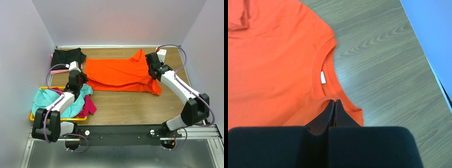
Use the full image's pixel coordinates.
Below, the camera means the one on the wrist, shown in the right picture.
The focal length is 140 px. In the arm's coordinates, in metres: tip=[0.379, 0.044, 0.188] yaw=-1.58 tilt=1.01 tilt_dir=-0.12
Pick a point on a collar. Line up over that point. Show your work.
Collar: at (317, 75)
Spot straight below the gripper: (326, 103)
Offset right in the image ≈ -0.021 m
Offset up in the image ≈ 0.062 m
Image right, in the arm's axes = (cos(yaw), sin(yaw)) = (cos(-1.58), sin(-1.58)) = (-0.009, -1.000)
Image up, in the arm's axes = (-sin(yaw), cos(yaw)) = (1.000, -0.009)
Move = offset right × image right + offset up × image up = -0.021 × (-0.009, -1.000) + 0.062 × (1.000, -0.009) = (0.062, 0.020) m
New position = tip + move = (0.379, 0.044) + (0.062, 0.020) = (0.441, 0.064) m
Length of the move = √(0.062² + 0.020²) = 0.065 m
Lined up to begin with (within 0.02 m)? 0.065 ≥ 0.02, so no
